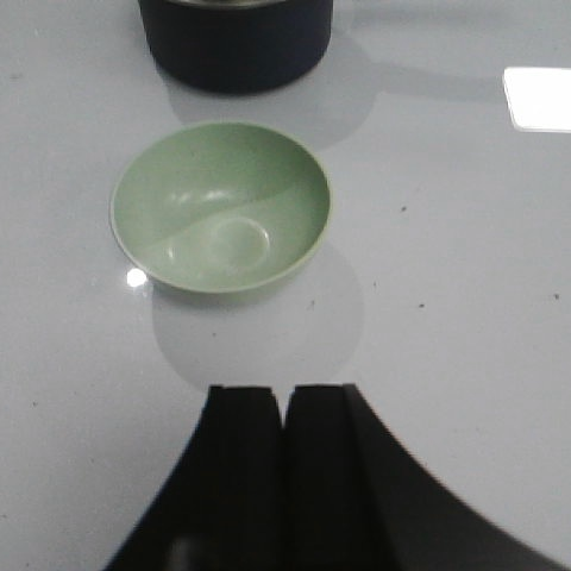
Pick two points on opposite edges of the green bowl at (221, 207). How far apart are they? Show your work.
Real span ≈ 13.3 cm
Edge pixels: (112, 208), (330, 208)
Span in the image = 330 − 112 = 218 px
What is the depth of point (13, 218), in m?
0.42
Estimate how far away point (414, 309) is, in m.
0.37
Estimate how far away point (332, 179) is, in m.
0.43
